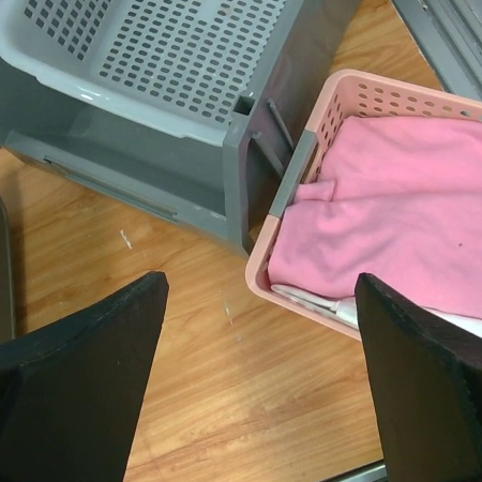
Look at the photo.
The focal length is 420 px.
To bring the tool in line with the pink basket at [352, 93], nudge it right.
In the photo, the large grey crate at [202, 179] is found to the left of the gripper.
Only counting the approach direction, the large grey crate at [202, 179] is forward of the fingertip plane by 0.251 m.
Relative to the camera, the pink basket sits at a depth of 0.381 m.
